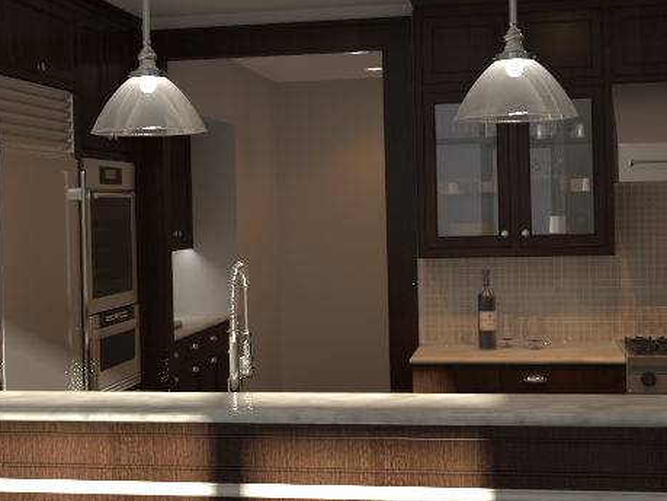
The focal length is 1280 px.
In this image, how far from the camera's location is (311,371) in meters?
10.1

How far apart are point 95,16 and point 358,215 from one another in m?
4.44

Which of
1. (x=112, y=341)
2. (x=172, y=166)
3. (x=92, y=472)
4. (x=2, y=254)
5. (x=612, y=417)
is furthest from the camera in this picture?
(x=172, y=166)

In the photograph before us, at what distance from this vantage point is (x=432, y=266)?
6.42 meters

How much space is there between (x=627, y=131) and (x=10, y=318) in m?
2.79

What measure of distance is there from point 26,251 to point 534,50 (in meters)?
2.56

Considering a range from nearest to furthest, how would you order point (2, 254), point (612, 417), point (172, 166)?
1. point (612, 417)
2. point (2, 254)
3. point (172, 166)

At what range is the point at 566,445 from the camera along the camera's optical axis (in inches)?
122

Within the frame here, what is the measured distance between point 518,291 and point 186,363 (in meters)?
2.03

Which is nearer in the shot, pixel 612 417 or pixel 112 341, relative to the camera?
pixel 612 417

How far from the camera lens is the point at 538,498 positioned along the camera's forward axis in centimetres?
308

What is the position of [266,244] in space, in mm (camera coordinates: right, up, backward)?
(-503, 45, -9589)

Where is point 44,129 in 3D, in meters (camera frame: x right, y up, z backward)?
(-1.20, 0.50, -5.26)

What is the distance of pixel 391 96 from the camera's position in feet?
21.0

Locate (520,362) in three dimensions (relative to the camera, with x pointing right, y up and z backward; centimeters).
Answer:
(83, -49, -576)

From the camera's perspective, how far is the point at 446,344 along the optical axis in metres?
6.31

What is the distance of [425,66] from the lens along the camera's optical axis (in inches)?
240

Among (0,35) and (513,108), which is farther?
(0,35)

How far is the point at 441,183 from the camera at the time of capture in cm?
611

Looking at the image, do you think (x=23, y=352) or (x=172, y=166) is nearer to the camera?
(x=23, y=352)

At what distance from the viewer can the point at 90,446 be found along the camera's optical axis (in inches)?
128

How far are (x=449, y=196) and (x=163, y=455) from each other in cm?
313

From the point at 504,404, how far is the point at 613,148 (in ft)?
9.75
